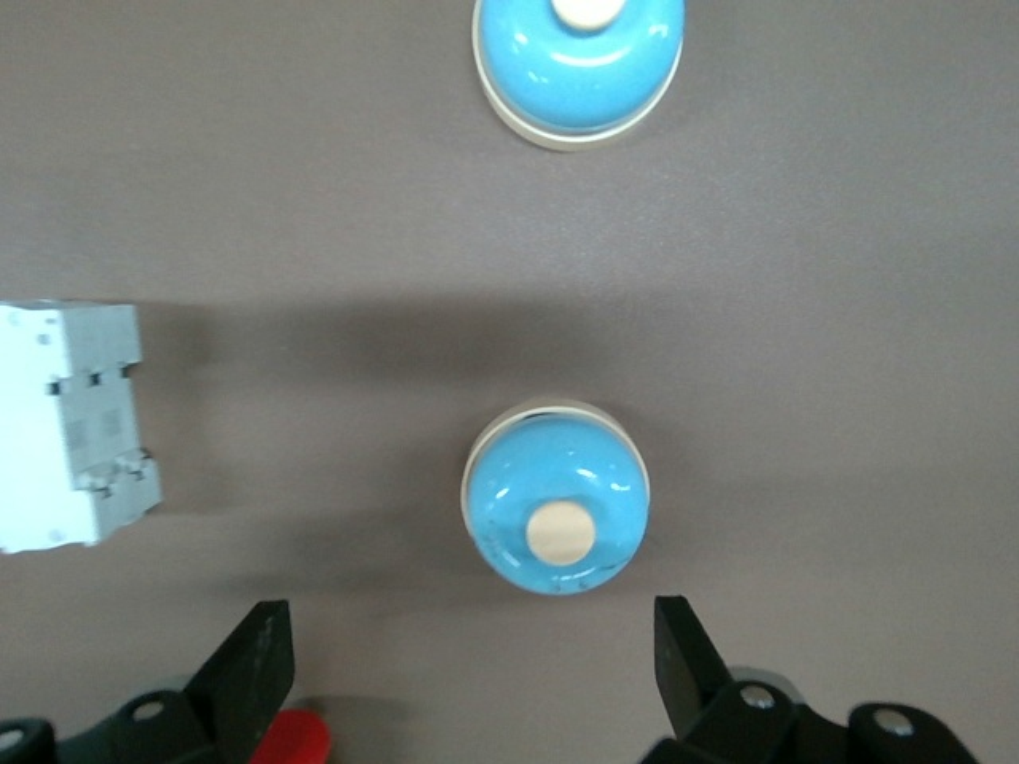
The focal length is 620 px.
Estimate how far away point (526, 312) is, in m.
0.211
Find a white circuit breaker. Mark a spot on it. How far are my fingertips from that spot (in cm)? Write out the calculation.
Where the fingertips would meet: pixel (472, 608), depth ≈ 16.4 cm
White circuit breaker: pixel (80, 478), depth ≈ 19.0 cm
Ahead = object depth - fingertip depth = 19.0 - 16.4 = 2.6 cm
Right of the fingertips ≈ -12.4 cm
Down from the fingertips ≈ -3.1 cm
Total distance = √(ahead² + right² + down²) = √(2.6² + (-12.4)² + (-3.1)²) = 13.0 cm
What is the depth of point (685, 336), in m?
0.211
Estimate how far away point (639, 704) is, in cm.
23.5
